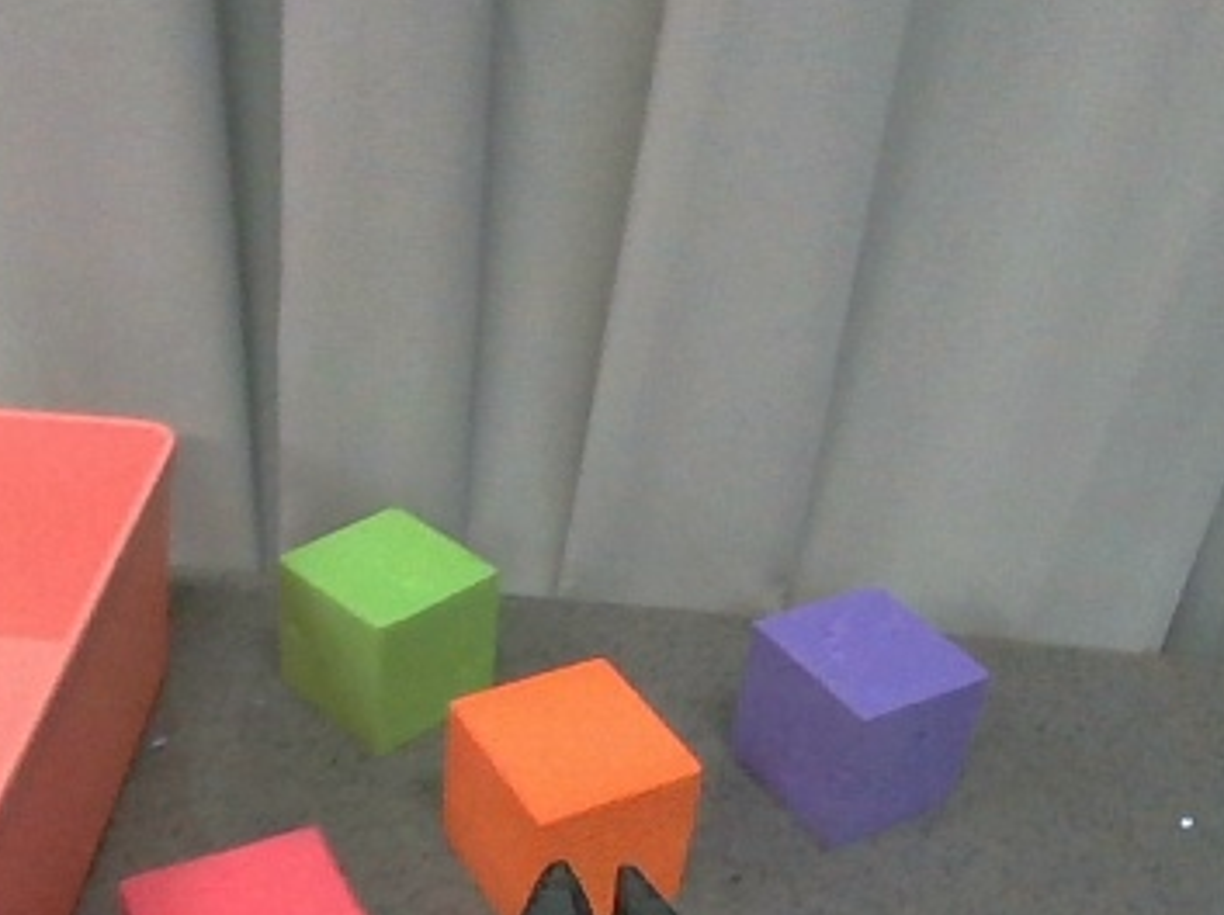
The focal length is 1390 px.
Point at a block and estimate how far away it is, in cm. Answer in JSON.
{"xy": [390, 608], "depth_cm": 50.2}
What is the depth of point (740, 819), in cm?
50.6
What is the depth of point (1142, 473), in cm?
54.9
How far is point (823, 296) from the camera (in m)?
0.522
